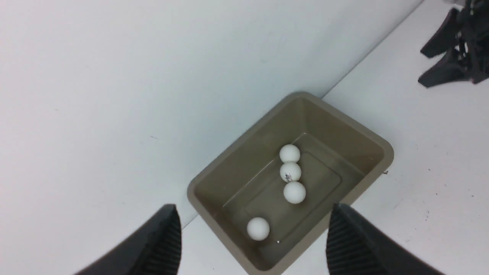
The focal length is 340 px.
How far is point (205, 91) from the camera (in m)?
0.517
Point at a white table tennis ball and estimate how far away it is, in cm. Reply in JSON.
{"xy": [258, 227], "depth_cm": 58.7}
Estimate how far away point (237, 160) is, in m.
0.634
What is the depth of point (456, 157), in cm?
61.9
